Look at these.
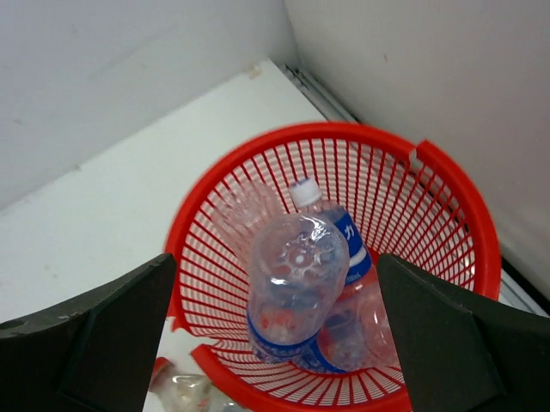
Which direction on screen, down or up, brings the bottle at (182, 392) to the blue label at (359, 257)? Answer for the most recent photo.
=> up
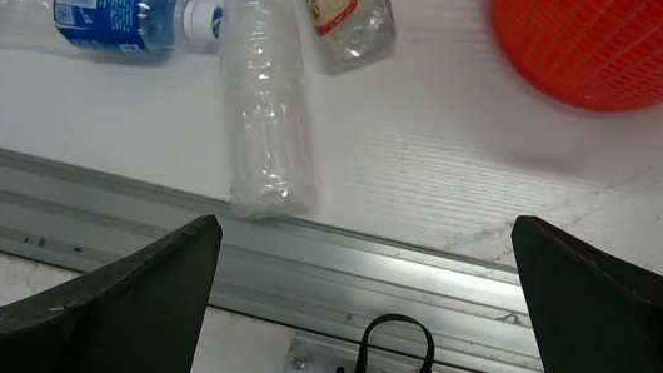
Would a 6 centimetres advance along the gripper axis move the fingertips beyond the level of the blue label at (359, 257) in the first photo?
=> No.
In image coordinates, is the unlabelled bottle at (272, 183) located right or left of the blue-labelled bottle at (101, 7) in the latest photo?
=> right
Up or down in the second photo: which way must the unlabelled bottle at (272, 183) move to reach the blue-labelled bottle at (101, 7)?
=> up
